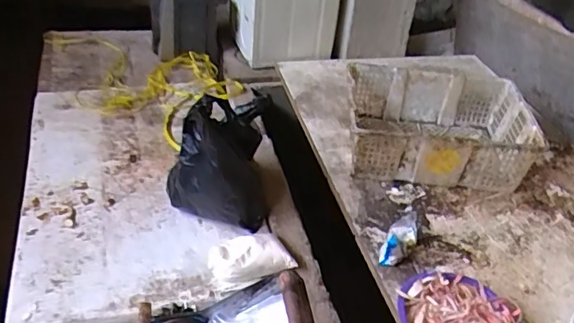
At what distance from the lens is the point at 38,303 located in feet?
3.400

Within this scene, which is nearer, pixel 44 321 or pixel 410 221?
pixel 44 321

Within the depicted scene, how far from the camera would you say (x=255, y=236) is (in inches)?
46.00

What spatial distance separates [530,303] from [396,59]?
1072 mm

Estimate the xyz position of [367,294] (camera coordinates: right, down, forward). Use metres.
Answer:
(0.272, 0.450, 1.840)

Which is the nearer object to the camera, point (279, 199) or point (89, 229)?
point (89, 229)

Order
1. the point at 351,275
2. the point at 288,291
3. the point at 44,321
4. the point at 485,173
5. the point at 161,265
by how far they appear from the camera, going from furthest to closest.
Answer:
1. the point at 351,275
2. the point at 485,173
3. the point at 161,265
4. the point at 44,321
5. the point at 288,291

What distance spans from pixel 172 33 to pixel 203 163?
105.9cm

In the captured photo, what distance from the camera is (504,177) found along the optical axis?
53.81 inches

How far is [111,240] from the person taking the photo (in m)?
1.181

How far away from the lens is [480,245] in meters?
1.245

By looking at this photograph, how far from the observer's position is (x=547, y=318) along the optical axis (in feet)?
3.589

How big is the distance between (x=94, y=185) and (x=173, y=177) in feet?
0.643

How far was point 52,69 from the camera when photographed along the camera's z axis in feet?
5.952

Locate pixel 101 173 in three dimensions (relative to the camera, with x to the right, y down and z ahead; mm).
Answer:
(-459, 29, 1345)

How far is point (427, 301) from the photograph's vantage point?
3.278ft

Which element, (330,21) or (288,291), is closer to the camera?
(288,291)

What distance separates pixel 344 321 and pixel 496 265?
813 millimetres

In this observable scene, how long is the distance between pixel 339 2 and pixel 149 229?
3.484 feet

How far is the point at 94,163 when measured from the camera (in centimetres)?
136.6

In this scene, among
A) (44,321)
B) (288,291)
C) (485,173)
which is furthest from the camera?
(485,173)

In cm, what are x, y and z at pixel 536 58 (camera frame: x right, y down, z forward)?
(81.7, -33.6, 178.0)

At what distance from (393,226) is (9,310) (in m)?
0.779
